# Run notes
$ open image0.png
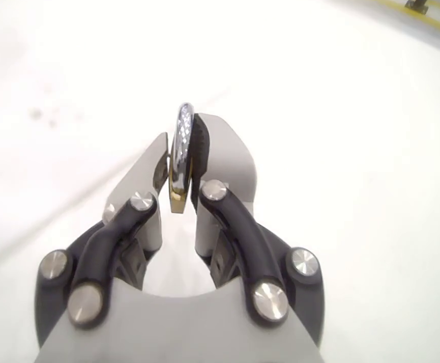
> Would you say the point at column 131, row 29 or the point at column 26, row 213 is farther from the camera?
From the camera's viewpoint, the farther of the point at column 131, row 29 and the point at column 26, row 213 is the point at column 131, row 29.
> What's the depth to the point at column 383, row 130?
Relative to the camera, the point at column 383, row 130 sits at a depth of 255 mm.
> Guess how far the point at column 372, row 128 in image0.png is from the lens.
The point at column 372, row 128 in image0.png is at a depth of 255 mm.
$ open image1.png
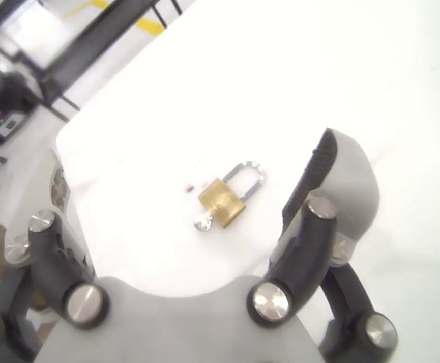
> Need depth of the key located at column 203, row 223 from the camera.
The distance between the camera and the key located at column 203, row 223 comes out to 283 mm.
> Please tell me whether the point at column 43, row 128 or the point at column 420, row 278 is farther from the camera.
Of the point at column 43, row 128 and the point at column 420, row 278, the one farther from the camera is the point at column 43, row 128.
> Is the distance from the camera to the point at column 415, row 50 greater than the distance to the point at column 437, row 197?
yep
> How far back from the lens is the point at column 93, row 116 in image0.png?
The camera sees the point at column 93, row 116 in image0.png at a depth of 229 mm.
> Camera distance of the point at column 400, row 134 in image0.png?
In camera coordinates, the point at column 400, row 134 in image0.png has a depth of 254 mm.
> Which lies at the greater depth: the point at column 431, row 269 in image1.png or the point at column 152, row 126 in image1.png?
Of the two, the point at column 431, row 269 in image1.png and the point at column 152, row 126 in image1.png, the farther is the point at column 152, row 126 in image1.png.
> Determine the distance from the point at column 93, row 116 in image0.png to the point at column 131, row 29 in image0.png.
Straight-line distance, the point at column 93, row 116 in image0.png to the point at column 131, row 29 in image0.png: 156 mm.
